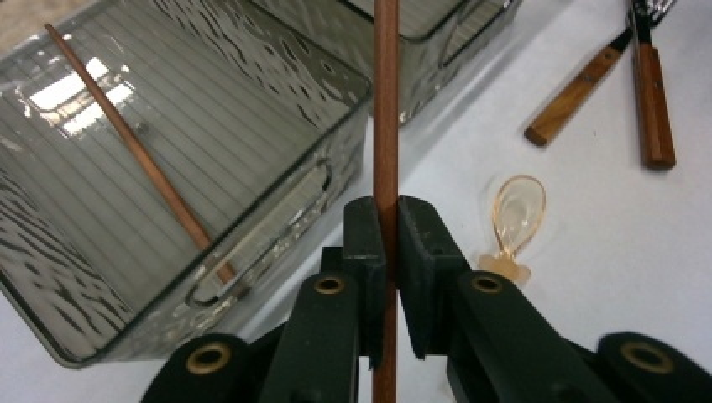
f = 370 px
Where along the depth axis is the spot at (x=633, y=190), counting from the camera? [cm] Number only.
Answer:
22.7
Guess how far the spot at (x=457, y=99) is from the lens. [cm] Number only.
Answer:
25.2
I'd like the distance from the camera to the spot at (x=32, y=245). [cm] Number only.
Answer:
16.5
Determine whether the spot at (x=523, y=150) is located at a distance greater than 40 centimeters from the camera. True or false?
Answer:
False.
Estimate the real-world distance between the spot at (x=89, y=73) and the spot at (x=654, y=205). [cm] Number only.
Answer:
38.4
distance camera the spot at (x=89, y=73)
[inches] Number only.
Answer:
10.0
